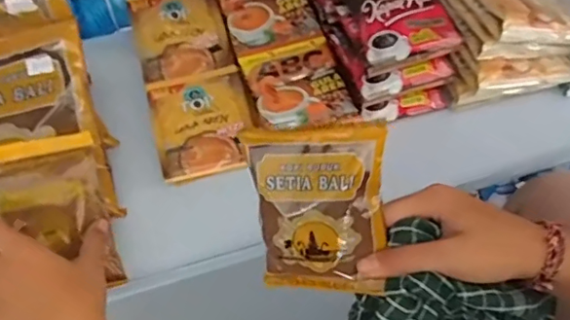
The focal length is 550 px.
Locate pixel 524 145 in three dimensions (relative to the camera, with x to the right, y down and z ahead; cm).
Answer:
(26.6, -1.5, 60.8)

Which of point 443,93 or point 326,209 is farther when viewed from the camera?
point 443,93

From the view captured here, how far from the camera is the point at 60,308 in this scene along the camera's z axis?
349 millimetres

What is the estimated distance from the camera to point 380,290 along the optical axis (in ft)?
1.183

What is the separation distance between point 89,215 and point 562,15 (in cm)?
44.7

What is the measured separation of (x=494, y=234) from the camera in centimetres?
34.3

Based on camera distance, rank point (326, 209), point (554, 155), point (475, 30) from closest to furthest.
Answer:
1. point (326, 209)
2. point (475, 30)
3. point (554, 155)

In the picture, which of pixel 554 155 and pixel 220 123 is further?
pixel 554 155

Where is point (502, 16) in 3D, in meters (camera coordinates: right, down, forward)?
(0.183, -0.119, 0.475)

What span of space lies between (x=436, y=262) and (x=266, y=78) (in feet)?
0.851

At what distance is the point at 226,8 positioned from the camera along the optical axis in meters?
0.578

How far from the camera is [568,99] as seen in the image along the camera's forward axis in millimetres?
546

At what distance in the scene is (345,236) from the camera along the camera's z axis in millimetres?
347

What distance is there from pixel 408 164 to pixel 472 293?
35.5 centimetres

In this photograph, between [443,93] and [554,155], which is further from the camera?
[554,155]

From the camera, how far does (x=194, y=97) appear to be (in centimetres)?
53.3

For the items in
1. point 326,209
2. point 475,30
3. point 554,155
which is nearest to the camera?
point 326,209

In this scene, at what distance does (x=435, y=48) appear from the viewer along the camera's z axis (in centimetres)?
48.7

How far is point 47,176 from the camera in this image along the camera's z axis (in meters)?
0.446

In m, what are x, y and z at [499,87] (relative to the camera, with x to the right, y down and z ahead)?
(0.193, -0.064, 0.500)

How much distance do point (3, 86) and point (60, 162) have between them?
0.255 ft

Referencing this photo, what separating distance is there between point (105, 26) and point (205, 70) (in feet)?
0.444

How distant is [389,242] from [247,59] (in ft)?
0.859
